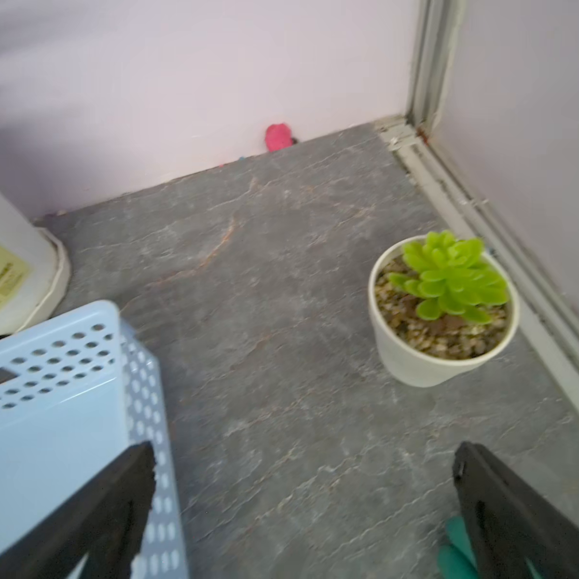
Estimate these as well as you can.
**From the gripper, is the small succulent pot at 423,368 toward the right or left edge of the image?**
right

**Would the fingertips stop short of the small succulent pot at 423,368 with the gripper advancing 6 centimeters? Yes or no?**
yes

